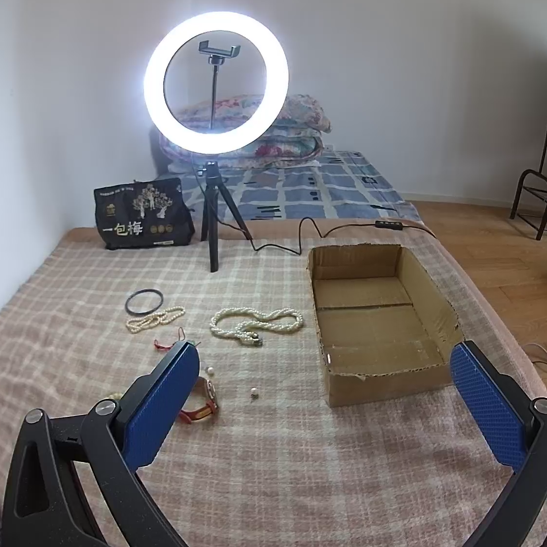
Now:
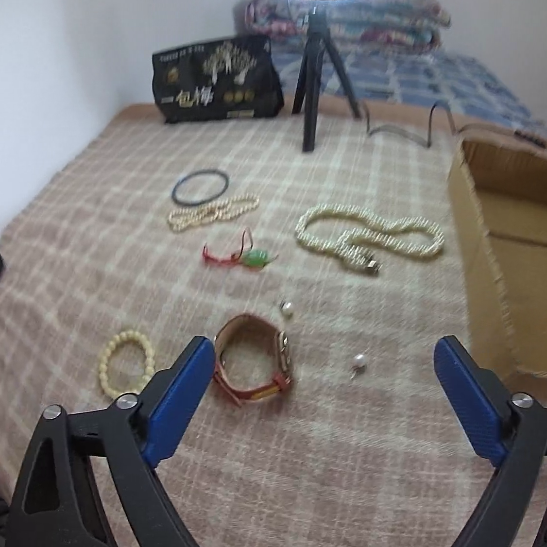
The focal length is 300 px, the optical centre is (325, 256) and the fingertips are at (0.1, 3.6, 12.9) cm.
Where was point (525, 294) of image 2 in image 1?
[362, 340]
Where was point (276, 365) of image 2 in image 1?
[207, 398]
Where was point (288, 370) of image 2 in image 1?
[214, 400]
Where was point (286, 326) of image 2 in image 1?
[210, 379]
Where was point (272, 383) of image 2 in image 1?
[207, 406]
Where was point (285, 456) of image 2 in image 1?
[220, 447]
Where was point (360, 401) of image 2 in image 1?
[257, 413]
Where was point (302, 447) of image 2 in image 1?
[228, 441]
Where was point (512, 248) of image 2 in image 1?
[353, 314]
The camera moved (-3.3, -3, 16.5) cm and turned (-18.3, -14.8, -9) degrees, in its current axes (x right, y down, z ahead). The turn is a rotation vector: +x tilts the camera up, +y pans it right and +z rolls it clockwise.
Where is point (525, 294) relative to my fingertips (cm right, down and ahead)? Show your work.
Same point in image 1: (362, 340)
Lens distortion: too large to triangulate
Estimated depth: about 21.7 cm
Right of the camera: about 17.5 cm
Down from the camera: about 3.3 cm
Offset = (right, down, depth) - fingertips = (17.5, 3.3, 21.7) - (0.1, 3.6, 12.9) = (17.4, -0.3, 8.8) cm
Between the fingers? no
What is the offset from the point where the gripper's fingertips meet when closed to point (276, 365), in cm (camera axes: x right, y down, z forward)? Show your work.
Same point in image 1: (207, 398)
Lens distortion: too large to triangulate
Estimated depth: about 19.2 cm
Right of the camera: about -3.3 cm
Down from the camera: about 7.4 cm
Offset = (right, down, depth) - fingertips = (-3.3, 7.4, 19.2) - (0.1, 3.6, 12.9) = (-3.4, 3.8, 6.3) cm
Between the fingers? no
